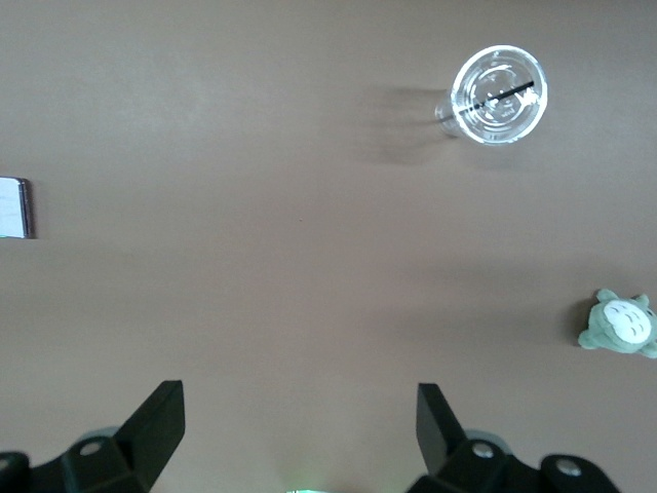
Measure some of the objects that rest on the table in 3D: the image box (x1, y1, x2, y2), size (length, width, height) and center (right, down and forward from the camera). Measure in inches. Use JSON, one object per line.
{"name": "clear drinking glass", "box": [435, 45, 548, 146], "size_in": [3.7, 3.7, 6.3], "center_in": [6.9, -6.5, 18.3]}

